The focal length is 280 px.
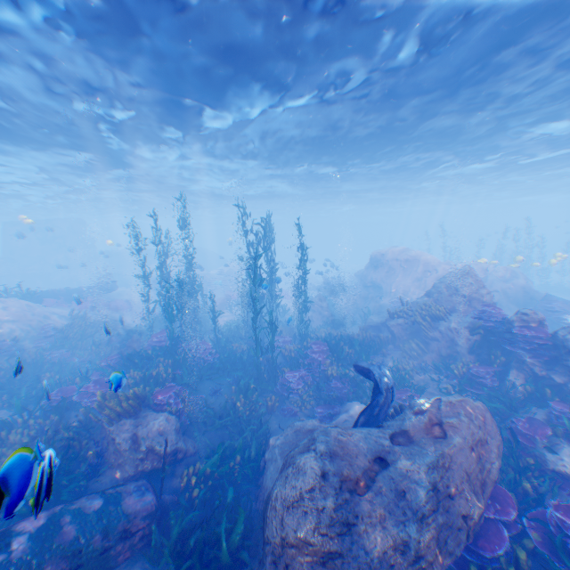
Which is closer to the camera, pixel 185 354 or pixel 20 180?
pixel 185 354

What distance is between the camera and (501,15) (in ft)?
28.3

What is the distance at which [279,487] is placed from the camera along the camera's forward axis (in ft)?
17.7

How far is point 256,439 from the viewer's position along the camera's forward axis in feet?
31.8

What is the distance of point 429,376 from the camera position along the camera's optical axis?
460 inches

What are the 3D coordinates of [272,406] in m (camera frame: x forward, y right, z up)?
(11.57, -0.49, -4.94)

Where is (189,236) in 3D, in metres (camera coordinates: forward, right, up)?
(16.58, -5.57, 2.82)

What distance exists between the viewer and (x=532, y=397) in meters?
9.07

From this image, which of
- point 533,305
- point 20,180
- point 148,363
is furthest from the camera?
point 20,180

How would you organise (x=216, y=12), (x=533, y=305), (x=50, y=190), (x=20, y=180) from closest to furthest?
1. (x=216, y=12)
2. (x=533, y=305)
3. (x=20, y=180)
4. (x=50, y=190)

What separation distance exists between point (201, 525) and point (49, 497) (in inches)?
154

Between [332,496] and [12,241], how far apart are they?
49.6m

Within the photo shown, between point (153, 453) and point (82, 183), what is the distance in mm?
28601

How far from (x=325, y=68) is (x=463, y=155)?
1749 cm

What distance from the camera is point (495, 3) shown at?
8.16 metres

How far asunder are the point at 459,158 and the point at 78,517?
2986cm

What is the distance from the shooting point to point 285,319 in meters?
22.7

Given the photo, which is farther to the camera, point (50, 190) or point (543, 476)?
point (50, 190)

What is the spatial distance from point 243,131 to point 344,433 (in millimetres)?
16165

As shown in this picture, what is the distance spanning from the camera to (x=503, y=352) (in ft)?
35.7

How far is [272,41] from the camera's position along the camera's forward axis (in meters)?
9.33

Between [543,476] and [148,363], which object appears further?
[148,363]

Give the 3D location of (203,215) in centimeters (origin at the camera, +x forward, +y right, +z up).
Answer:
(5488, -1569, 1346)
